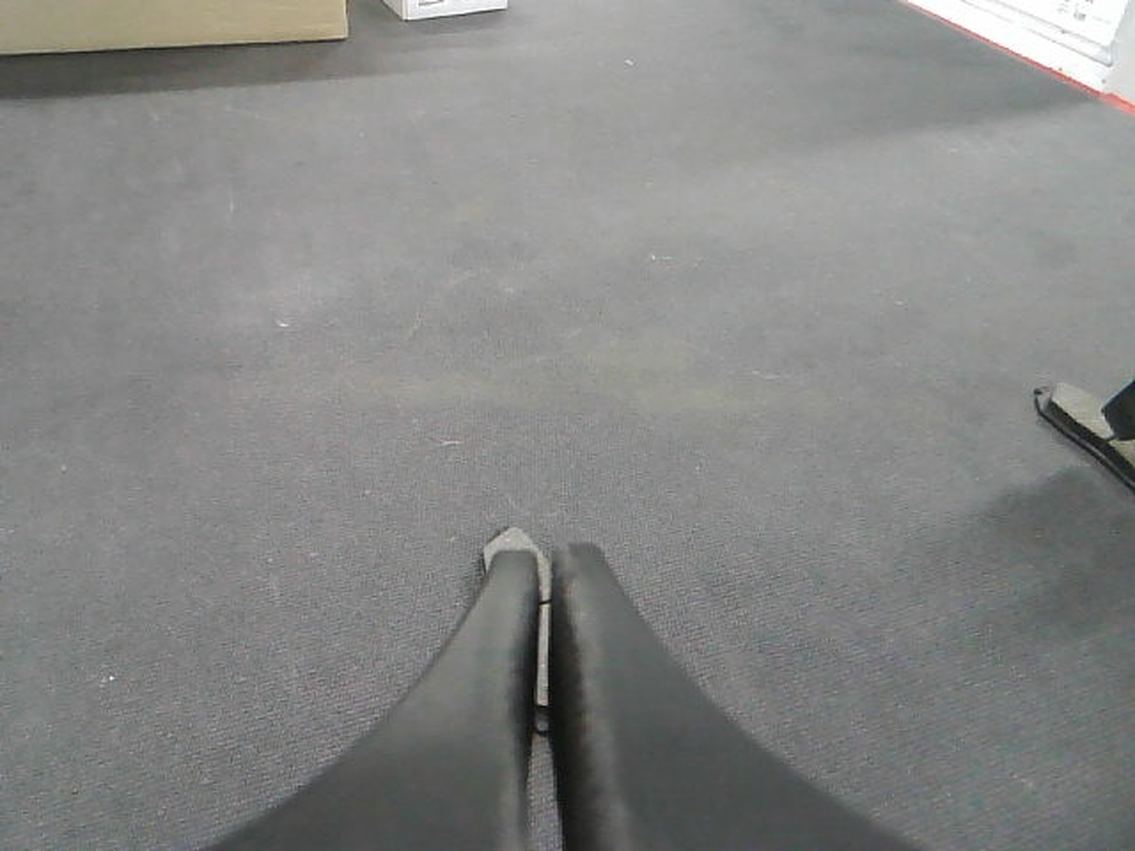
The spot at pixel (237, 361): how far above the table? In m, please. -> 0.000m
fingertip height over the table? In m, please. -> 0.245m
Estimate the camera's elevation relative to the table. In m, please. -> 0.345m
